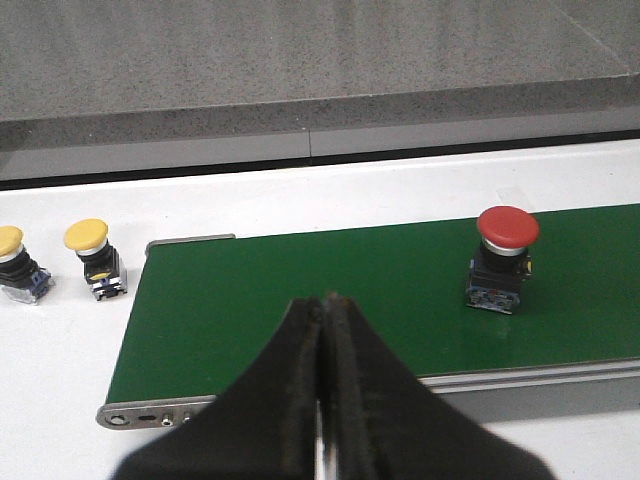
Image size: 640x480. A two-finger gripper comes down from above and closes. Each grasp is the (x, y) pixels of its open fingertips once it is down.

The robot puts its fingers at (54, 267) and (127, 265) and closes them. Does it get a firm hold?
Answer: Yes

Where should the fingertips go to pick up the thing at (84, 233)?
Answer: [[64, 270], [128, 242]]

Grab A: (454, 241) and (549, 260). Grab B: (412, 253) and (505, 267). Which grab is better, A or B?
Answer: A

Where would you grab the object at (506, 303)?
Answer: [[455, 251], [546, 263]]

